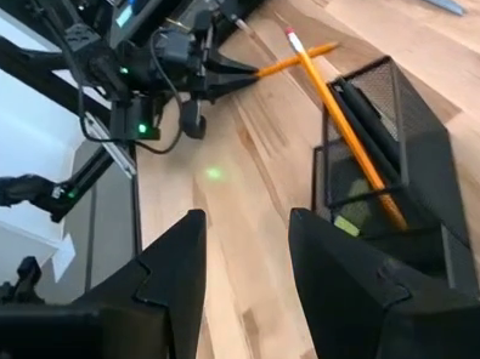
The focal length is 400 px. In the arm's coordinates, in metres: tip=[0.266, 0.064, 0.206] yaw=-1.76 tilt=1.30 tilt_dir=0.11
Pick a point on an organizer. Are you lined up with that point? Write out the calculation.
Organizer: at (390, 146)
Going straight down, the gripper lands: right of the image
Offset right in the image ≈ 0.012 m, after correcting for the viewing angle (in raw pixels, the point is left of the landing spot)
Offset up in the image ≈ 0.125 m
Image right, in the arm's axes = (cos(yaw), sin(yaw)) = (cos(-1.76), sin(-1.76)) = (-0.188, -0.982)
Image up, in the arm's axes = (-sin(yaw), cos(yaw)) = (0.982, -0.188)
Move = offset right × image right + offset up × image up = 0.012 × (-0.188, -0.982) + 0.125 × (0.982, -0.188) = (0.120, -0.035) m
New position = tip + move = (0.266, 0.064) + (0.120, -0.035) = (0.386, 0.029) m
Length of the move = √(0.120² + (-0.035)²) = 0.125 m
Lined up (within 0.02 m)? 0.125 ≥ 0.02, so no
